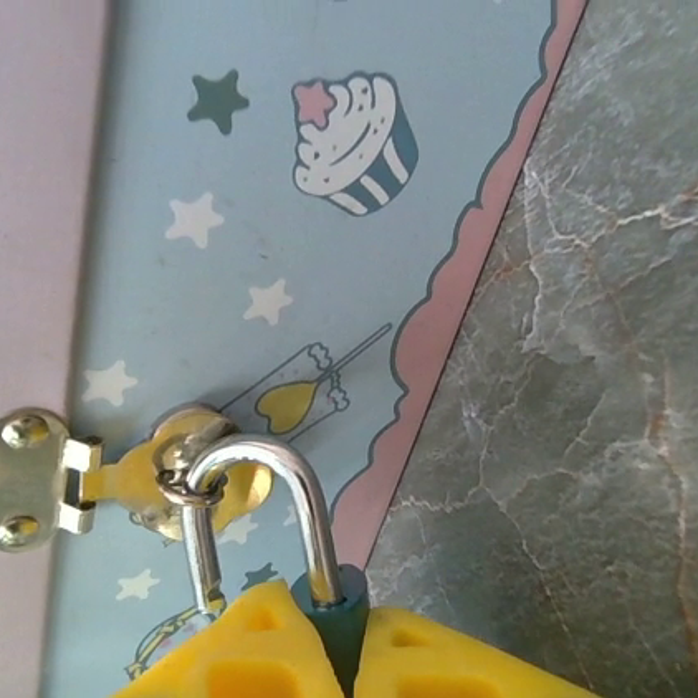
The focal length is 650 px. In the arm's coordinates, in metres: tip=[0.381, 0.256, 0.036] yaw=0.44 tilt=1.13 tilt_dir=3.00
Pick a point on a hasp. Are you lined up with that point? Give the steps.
Hasp: pixel (27, 480)
Where the gripper would land if lowered vertically: (473, 615)
Error right in the picture ≈ -0.019 m
Error up in the picture ≈ 0.023 m
Picture right, in the arm's axes = (cos(yaw), sin(yaw)) = (cos(0.44), sin(0.44)) = (0.905, 0.426)
Picture up, in the arm's axes = (-sin(yaw), cos(yaw)) = (-0.426, 0.905)
Move = error right × picture right + error up × picture up = -0.019 × (0.905, 0.426) + 0.023 × (-0.426, 0.905) = (-0.027, 0.013) m
New position = tip + move = (0.381, 0.256) + (-0.027, 0.013) = (0.354, 0.269) m
Distance to move = √((-0.027)² + 0.013²) = 0.030 m
Lined up (within 0.02 m)? 0.030 ≥ 0.02, so no
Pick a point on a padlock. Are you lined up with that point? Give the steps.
Padlock: pixel (305, 513)
Where the gripper would land if lowered vertically: (473, 615)
Error right in the picture ≈ 0.000 m
Error up in the picture ≈ 0.018 m
Picture right, in the arm's axes = (cos(yaw), sin(yaw)) = (cos(0.44), sin(0.44)) = (0.905, 0.426)
Picture up, in the arm's axes = (-sin(yaw), cos(yaw)) = (-0.426, 0.905)
Move = error right × picture right + error up × picture up = 0.000 × (0.905, 0.426) + 0.018 × (-0.426, 0.905) = (-0.008, 0.016) m
New position = tip + move = (0.381, 0.256) + (-0.008, 0.016) = (0.373, 0.272) m
Distance to move = √((-0.008)² + 0.016²) = 0.018 m
Lined up (within 0.02 m)? 0.018 < 0.02, so yes
